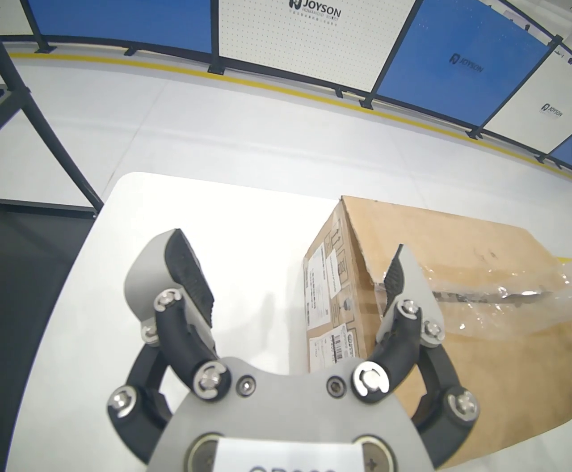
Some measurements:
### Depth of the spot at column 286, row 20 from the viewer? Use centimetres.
Roughly 157.9 cm

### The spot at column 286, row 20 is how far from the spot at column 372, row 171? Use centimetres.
Roughly 137.6 cm

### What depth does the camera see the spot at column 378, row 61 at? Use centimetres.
Roughly 185.8 cm

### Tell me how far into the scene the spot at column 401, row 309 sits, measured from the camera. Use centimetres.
Roughly 8.1 cm

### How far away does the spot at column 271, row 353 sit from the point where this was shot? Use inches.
Roughly 11.6 in

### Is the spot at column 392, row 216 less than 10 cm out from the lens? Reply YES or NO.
NO

